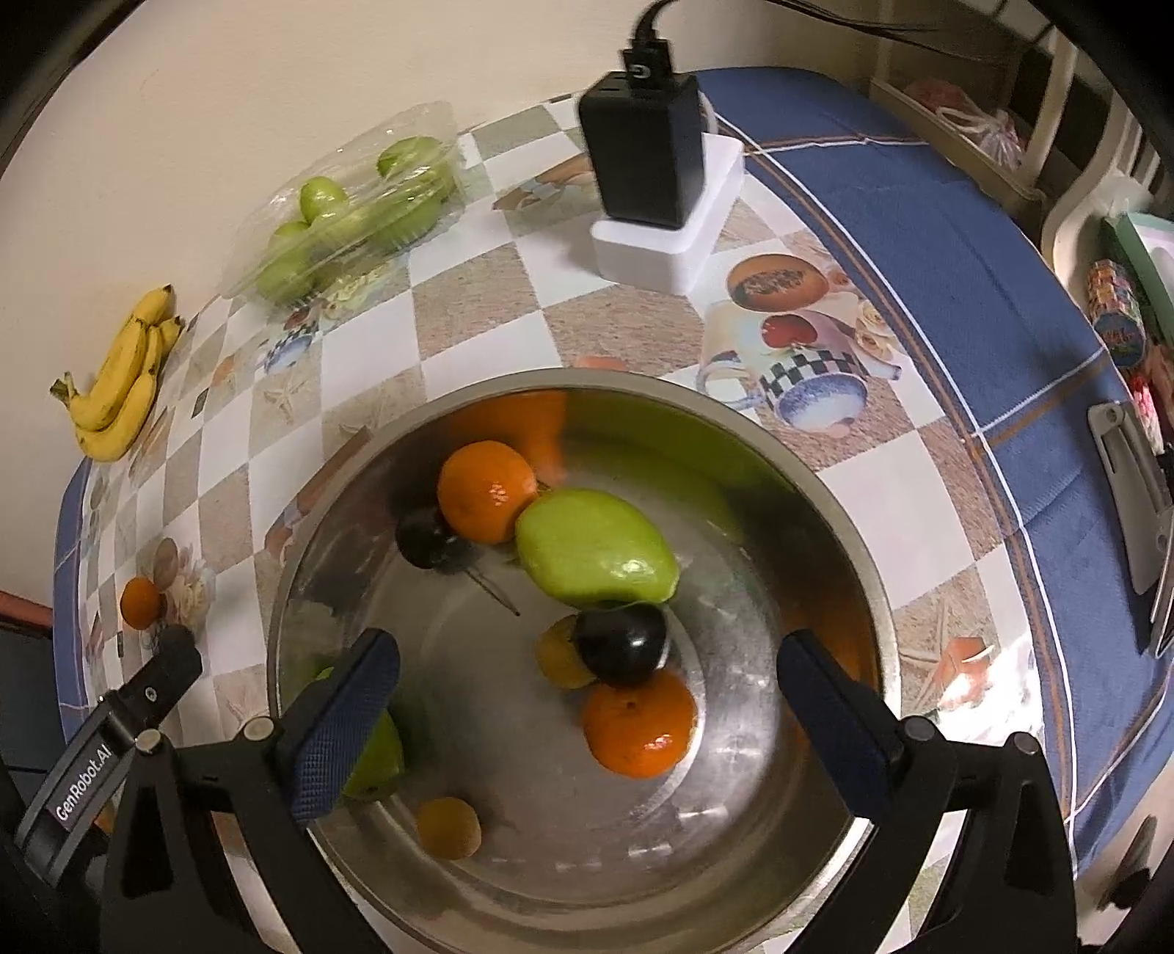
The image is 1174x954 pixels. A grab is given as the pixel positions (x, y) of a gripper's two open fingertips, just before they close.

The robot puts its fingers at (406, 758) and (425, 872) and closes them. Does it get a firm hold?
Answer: No

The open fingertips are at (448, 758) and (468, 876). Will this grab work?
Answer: Yes

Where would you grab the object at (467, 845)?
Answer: [[418, 776], [500, 863]]

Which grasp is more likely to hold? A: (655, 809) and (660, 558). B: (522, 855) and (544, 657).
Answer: A

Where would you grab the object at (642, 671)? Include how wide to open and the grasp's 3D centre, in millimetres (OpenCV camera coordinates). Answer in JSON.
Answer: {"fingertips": [[588, 767], [665, 591]], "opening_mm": 66, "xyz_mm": [14, 59, 140]}

